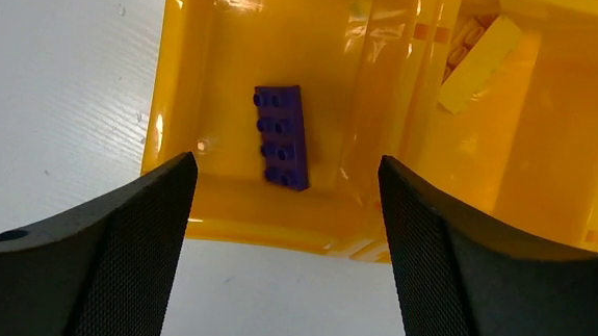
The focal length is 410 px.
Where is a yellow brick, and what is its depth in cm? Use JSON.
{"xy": [479, 63], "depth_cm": 23.7}
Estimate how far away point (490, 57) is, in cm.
23.7
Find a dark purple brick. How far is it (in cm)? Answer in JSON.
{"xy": [282, 136], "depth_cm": 24.8}
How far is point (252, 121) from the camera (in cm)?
26.4
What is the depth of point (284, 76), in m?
0.260
